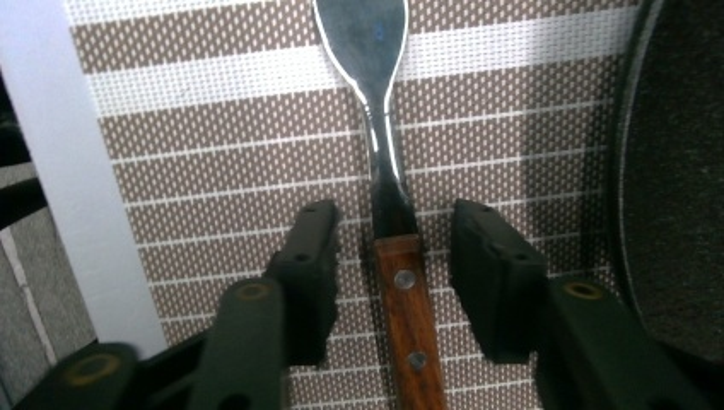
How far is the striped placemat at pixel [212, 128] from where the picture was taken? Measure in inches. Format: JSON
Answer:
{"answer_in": 4.0}
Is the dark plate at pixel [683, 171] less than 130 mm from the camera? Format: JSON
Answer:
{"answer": true}
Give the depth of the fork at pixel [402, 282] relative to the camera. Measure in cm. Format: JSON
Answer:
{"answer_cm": 10.2}
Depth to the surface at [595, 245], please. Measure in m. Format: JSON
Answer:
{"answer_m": 0.115}
